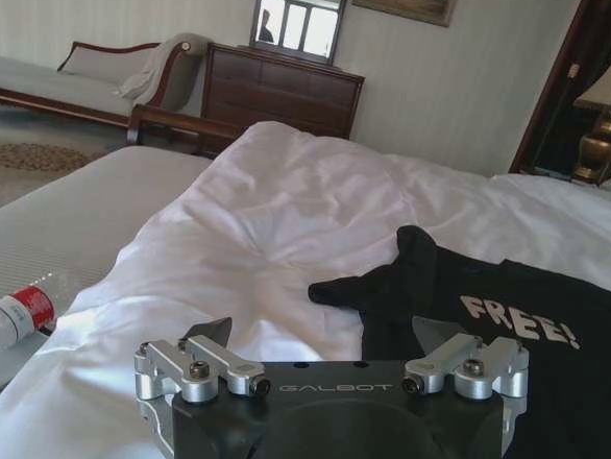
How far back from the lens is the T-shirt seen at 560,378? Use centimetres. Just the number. 48.4
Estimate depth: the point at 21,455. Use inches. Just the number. 9.3
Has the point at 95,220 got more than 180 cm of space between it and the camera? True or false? false
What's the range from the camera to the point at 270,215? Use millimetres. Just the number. 711
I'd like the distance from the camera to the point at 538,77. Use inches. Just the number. 136.1
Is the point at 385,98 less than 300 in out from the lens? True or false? true
